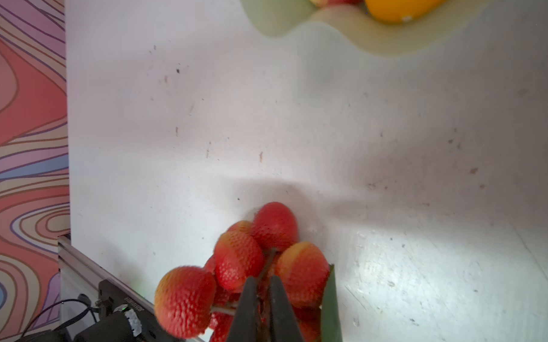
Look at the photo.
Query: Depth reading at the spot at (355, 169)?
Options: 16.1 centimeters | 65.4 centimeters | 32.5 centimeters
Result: 16.1 centimeters
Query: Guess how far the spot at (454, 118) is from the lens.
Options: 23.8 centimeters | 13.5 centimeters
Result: 13.5 centimeters
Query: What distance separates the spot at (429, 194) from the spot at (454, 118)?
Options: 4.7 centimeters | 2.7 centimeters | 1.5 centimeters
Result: 4.7 centimeters
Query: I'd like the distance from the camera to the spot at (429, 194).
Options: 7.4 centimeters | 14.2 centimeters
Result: 14.2 centimeters
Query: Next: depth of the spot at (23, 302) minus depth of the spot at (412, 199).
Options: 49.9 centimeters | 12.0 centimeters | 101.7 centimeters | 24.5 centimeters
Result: 24.5 centimeters
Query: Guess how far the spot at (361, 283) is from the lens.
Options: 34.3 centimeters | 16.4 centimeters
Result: 16.4 centimeters
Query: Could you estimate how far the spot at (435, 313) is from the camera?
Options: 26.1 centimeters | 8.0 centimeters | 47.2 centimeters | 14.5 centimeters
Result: 14.5 centimeters
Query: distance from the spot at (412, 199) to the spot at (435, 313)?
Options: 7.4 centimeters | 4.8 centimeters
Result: 7.4 centimeters
